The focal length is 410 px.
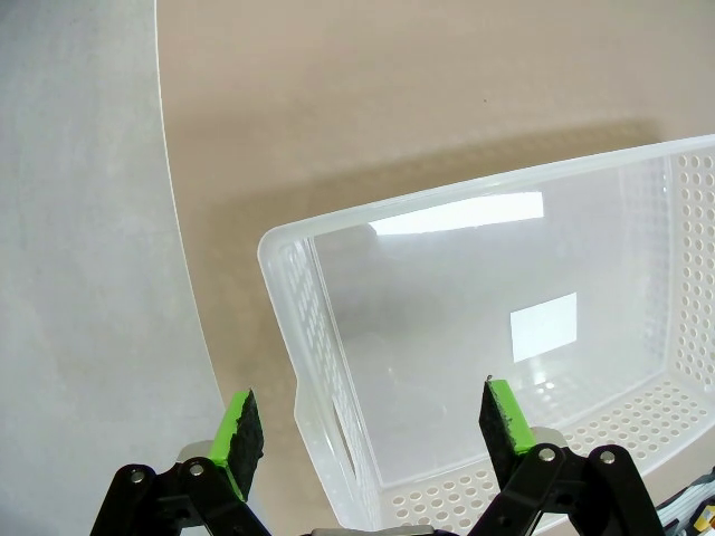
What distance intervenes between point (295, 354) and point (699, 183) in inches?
11.01

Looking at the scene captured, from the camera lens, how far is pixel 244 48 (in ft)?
0.590

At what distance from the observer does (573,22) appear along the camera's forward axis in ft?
0.623

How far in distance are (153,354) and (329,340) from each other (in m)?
1.068

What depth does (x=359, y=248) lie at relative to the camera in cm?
21.2

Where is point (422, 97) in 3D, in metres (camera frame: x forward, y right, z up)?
(0.196, 0.034, 0.092)

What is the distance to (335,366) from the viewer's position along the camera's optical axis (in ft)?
0.709

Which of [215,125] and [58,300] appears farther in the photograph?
[58,300]

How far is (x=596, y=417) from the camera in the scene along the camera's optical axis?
26.0 centimetres

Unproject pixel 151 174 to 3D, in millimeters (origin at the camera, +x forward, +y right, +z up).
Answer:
(964, -549, 265)

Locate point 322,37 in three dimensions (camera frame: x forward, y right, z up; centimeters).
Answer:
(18.2, -1.8, 12.1)

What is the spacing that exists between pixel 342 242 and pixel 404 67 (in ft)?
0.323

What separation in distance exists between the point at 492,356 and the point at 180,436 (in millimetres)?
1226

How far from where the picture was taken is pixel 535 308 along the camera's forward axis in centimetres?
23.5

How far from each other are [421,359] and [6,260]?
4.482 feet

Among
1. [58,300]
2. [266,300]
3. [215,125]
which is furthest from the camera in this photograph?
[58,300]

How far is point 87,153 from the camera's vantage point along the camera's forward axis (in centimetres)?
91.9

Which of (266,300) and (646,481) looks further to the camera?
(646,481)

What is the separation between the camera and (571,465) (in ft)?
0.315

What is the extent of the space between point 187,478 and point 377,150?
170 mm

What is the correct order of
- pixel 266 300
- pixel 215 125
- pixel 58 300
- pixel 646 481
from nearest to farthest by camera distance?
pixel 215 125 → pixel 266 300 → pixel 646 481 → pixel 58 300

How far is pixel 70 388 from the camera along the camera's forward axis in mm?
1072

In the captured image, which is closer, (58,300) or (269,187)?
(269,187)
